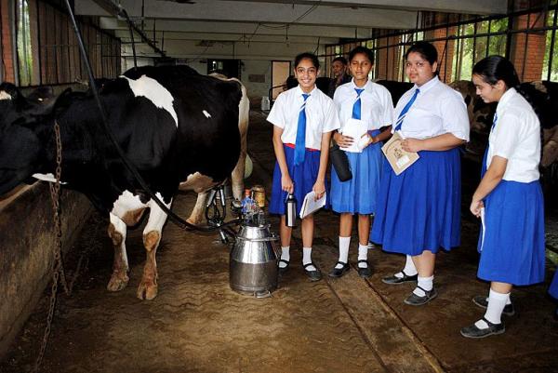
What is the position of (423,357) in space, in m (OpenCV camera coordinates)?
(0.90, 1.06, 3.06)

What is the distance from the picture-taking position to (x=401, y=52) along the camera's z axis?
16031 mm

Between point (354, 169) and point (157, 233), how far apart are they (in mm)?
1682

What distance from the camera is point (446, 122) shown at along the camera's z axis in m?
3.42

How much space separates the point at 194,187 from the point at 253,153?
6.34 meters

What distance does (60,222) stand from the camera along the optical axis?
4531mm

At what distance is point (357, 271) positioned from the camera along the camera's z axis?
445 cm

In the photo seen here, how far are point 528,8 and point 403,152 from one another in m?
7.44

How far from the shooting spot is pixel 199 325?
3.43 m

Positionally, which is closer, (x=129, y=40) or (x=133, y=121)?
(x=133, y=121)

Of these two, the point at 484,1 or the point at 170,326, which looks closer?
the point at 170,326

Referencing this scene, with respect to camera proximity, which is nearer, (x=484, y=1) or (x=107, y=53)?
(x=484, y=1)

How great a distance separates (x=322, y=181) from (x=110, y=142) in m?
1.63

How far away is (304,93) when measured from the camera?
155 inches

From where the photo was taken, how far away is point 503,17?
396 inches

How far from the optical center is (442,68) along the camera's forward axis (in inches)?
523

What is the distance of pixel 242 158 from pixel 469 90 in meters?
5.43

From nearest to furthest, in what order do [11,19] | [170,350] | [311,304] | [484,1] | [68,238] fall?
[170,350], [311,304], [68,238], [11,19], [484,1]

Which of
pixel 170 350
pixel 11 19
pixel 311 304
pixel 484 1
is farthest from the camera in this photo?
pixel 484 1

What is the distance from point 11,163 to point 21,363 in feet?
4.07

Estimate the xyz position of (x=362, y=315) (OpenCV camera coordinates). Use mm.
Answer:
(608, 944, 3598)

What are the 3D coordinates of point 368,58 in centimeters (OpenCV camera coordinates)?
(72, -103, 395)

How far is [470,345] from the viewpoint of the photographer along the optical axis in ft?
10.5
